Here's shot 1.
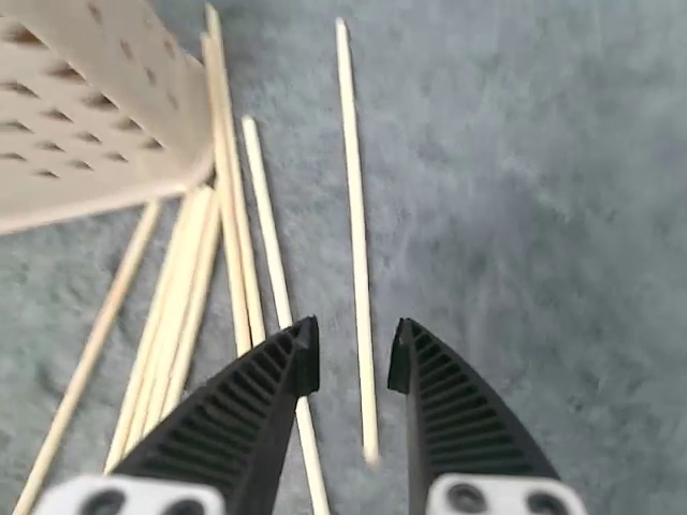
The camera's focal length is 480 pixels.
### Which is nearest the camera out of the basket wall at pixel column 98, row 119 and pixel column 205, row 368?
The basket wall at pixel column 98, row 119

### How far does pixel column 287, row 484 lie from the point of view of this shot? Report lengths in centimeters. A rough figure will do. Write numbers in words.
Twenty centimetres

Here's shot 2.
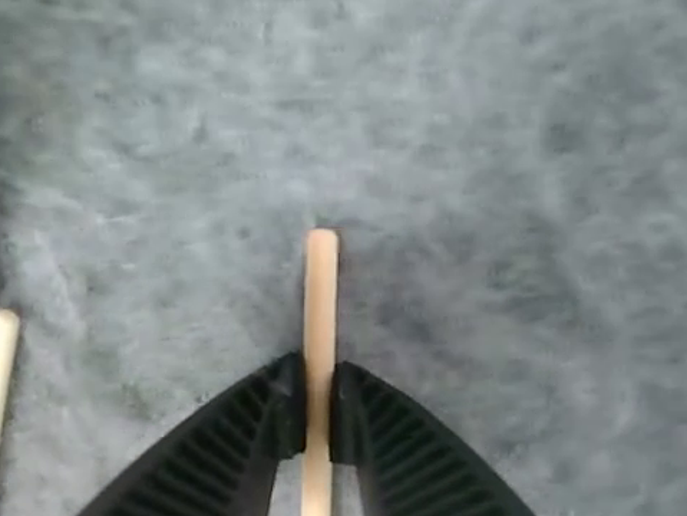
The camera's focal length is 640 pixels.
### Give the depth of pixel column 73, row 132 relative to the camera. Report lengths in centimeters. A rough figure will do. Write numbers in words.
Twelve centimetres

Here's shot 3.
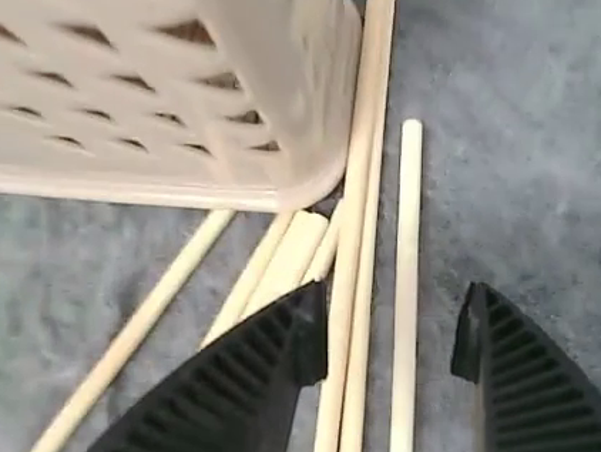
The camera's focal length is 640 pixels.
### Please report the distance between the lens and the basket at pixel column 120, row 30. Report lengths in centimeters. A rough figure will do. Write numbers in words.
Eleven centimetres

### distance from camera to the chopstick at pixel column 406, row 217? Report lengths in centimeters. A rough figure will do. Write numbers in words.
Seventeen centimetres

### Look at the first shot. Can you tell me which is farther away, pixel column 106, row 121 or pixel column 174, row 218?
Pixel column 174, row 218

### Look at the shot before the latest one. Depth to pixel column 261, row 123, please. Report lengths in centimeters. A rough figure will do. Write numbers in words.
Twelve centimetres

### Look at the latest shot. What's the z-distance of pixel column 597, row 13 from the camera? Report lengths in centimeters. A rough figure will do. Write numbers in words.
Eighteen centimetres

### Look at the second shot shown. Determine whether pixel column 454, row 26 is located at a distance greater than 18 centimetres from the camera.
No

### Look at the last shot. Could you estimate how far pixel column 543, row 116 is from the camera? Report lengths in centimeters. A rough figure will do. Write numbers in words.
Eighteen centimetres

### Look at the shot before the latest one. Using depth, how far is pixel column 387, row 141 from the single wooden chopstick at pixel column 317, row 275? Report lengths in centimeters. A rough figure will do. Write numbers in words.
Three centimetres

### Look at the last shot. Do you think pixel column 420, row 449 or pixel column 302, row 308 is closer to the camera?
Pixel column 302, row 308

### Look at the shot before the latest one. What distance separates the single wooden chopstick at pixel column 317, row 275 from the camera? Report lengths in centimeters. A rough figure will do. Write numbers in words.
Twelve centimetres

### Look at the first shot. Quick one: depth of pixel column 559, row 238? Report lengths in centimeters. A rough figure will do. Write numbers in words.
Twenty centimetres

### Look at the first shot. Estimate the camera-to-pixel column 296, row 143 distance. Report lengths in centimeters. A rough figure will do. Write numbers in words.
Twenty-three centimetres

